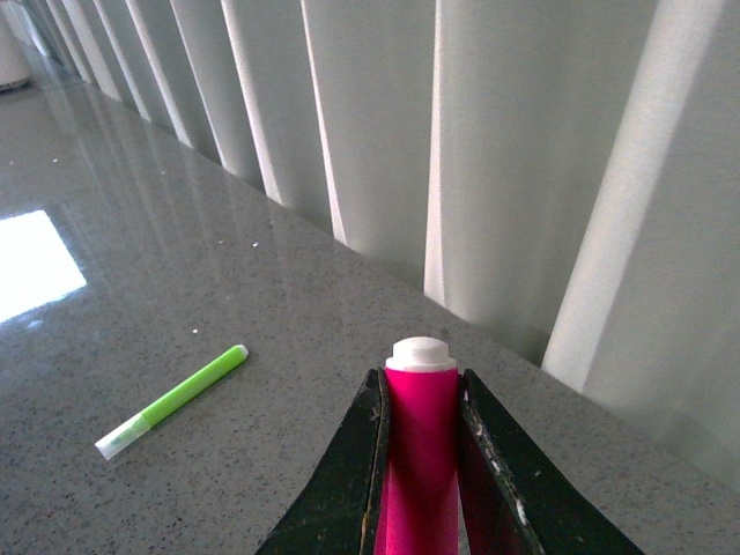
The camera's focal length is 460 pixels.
how far away is the spot at pixel <601, 510> from the camera in this shot
Answer in centimeters. Roughly is fine. Just the number. 31
distance camera the spot at pixel <234, 116>
Answer in centimeters. Roughly is fine. Just the number. 65
What's the distance from my viewpoint to the spot at pixel <296, 419>, in centimeters? Roughly is fine. Just the number. 37
What depth would a depth sensor at the camera report for the spot at pixel <633, 148>, in centimeters? Roughly is fine. Just the number. 24
Is it the case that the spot at pixel <523, 457> is closer to the camera than the spot at pixel <102, 456>? Yes.
